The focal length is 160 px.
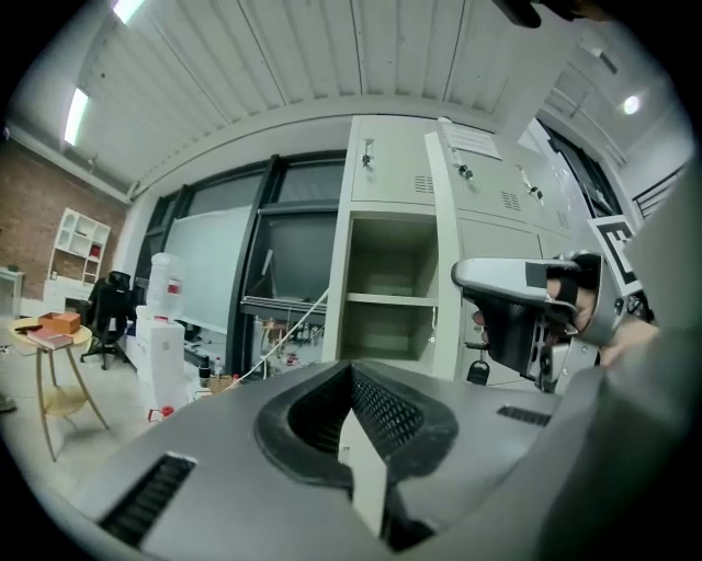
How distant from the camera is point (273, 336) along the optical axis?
49.29 inches

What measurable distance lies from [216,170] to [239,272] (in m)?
1.56

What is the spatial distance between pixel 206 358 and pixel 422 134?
71.18 inches

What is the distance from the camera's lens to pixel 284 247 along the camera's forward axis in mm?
1355

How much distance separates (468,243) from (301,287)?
1.20 m

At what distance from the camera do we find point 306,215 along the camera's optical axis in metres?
1.31

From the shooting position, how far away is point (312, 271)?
4.267 feet

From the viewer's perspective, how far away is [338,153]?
1397mm

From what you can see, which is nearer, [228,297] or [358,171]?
[358,171]

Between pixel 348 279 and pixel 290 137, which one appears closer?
pixel 348 279

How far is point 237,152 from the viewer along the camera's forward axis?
1.31 meters

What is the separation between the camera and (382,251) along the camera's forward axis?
723 millimetres

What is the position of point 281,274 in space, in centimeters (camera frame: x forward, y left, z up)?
(135.4, 59.8, 4.8)

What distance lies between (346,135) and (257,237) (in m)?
1.21

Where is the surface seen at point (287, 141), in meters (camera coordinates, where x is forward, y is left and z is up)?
(1.272, 0.614, 1.344)

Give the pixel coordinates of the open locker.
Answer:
(386, 296)

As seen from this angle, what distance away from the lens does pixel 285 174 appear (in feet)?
5.02

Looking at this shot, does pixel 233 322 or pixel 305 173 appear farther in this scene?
pixel 305 173
